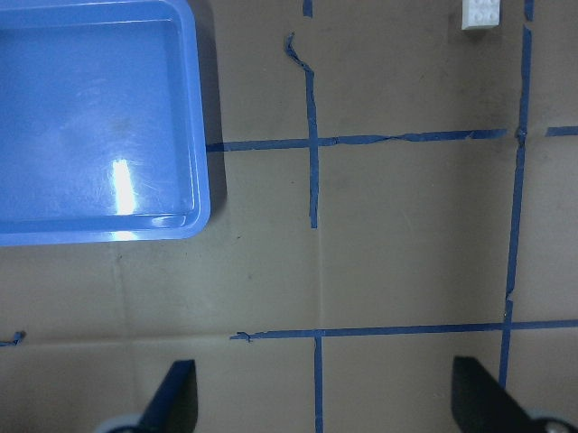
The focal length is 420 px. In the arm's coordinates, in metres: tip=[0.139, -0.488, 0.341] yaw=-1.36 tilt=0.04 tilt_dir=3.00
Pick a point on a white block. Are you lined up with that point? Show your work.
White block: at (480, 13)
Going straight down, the gripper lands at: (305, 221)
Gap right in the picture ≈ 0.182 m
Gap up in the picture ≈ 0.219 m
Picture right, in the arm's axes = (cos(yaw), sin(yaw)) = (cos(-1.36), sin(-1.36)) = (0.209, -0.978)
Picture up, in the arm's axes = (-sin(yaw), cos(yaw)) = (0.978, 0.209)
Move = gap right × picture right + gap up × picture up = 0.182 × (0.209, -0.978) + 0.219 × (0.978, 0.209) = (0.252, -0.132) m
New position = tip + move = (0.139, -0.488) + (0.252, -0.132) = (0.391, -0.620) m
Length of the move = √(0.252² + (-0.132)²) = 0.284 m
Lined up (within 0.02 m)? 0.284 ≥ 0.02, so no
